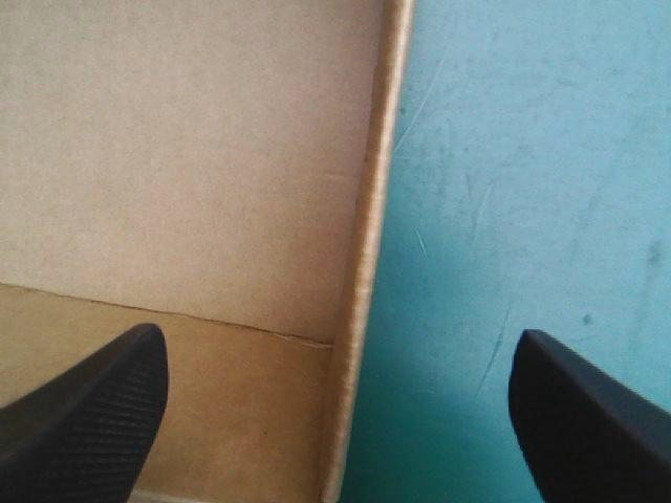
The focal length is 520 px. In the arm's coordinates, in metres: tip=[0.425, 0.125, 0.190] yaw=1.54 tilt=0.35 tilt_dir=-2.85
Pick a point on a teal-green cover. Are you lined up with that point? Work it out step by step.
Teal-green cover: pixel (529, 209)
Where the gripper would land: (363, 295)
Error right in the picture ≈ 0.068 m
Error up in the picture ≈ 0.039 m
Picture right, in the arm's axes = (cos(yaw), sin(yaw)) = (cos(1.54), sin(1.54)) = (0.031, 1.000)
Picture up, in the arm's axes = (-sin(yaw), cos(yaw)) = (-1.000, 0.031)
Move = error right * picture right + error up * picture up = 0.068 * (0.031, 1.000) + 0.039 * (-1.000, 0.031) = (-0.037, 0.069) m
New position = tip + move = (0.425, 0.125) + (-0.037, 0.069) = (0.388, 0.194) m
Length of the move = sqrt((-0.037)^2 + 0.069^2) = 0.078 m
Lined up (within 0.02 m)? 0.078 >= 0.02, so no
